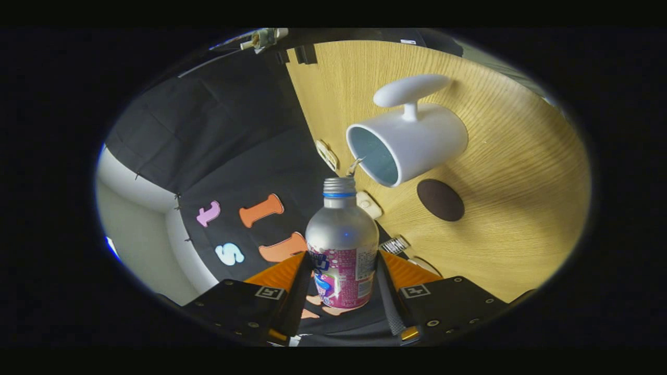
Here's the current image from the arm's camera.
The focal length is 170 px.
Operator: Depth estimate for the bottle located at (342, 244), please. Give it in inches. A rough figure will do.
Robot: 4
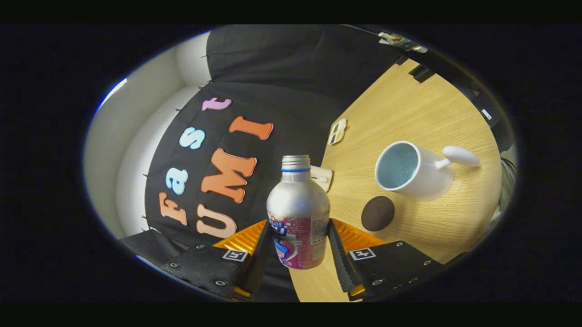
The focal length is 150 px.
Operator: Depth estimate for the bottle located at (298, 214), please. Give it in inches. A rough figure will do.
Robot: 4
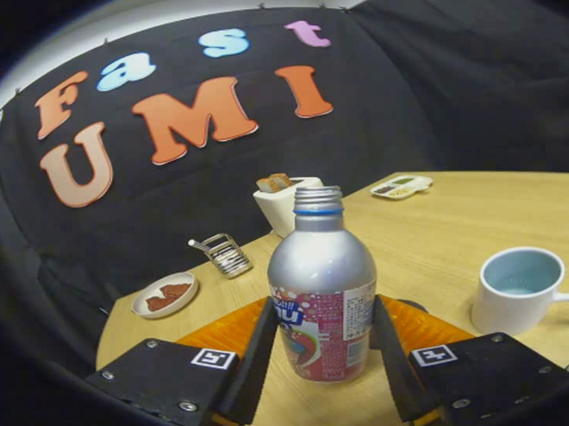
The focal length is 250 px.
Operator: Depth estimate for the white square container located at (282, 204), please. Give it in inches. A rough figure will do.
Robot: 21
